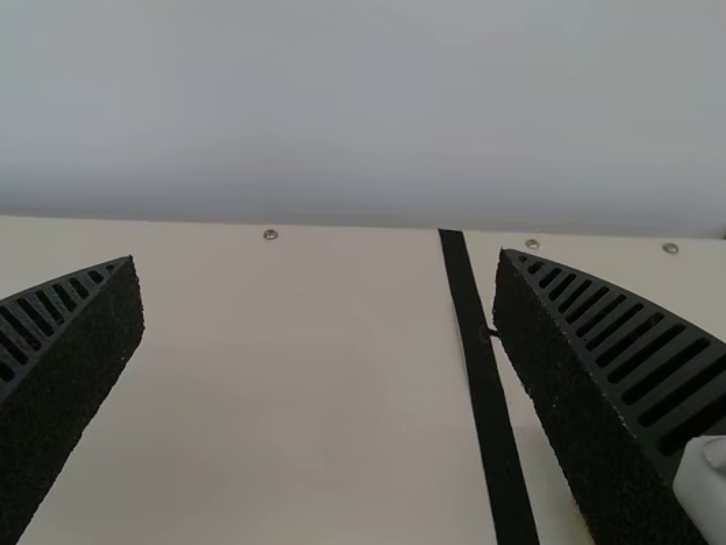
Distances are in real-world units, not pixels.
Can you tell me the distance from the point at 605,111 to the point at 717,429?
0.52 m

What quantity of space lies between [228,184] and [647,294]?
418mm

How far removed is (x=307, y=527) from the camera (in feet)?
1.00

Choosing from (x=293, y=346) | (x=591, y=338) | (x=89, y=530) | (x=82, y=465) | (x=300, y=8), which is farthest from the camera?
(x=300, y=8)

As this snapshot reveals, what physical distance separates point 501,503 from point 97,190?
49.4cm

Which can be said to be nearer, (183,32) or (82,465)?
(82,465)

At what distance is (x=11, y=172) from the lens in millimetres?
549

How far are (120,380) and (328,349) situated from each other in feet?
0.50

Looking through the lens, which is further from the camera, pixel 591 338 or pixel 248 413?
pixel 248 413

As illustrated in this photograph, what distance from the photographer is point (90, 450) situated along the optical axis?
33.4 centimetres

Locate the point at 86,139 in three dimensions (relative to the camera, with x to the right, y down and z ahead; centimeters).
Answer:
(-27.9, -13.4, 52.9)

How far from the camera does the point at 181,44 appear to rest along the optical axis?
47.5 cm

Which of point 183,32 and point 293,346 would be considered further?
point 183,32

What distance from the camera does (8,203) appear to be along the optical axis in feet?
1.86

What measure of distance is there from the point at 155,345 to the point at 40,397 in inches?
13.39

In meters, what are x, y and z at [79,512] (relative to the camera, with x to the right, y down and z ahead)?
(-0.164, 0.140, 0.304)

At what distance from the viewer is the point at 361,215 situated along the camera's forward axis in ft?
1.91

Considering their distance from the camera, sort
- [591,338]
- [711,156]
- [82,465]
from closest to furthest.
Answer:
[591,338] → [82,465] → [711,156]

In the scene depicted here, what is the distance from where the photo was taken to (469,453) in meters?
0.35

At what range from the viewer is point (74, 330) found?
9.3cm

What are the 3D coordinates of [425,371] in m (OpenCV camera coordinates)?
(0.046, 0.073, 0.397)

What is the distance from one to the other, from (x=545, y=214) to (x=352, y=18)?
0.29 m

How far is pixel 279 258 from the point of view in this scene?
1.606 feet
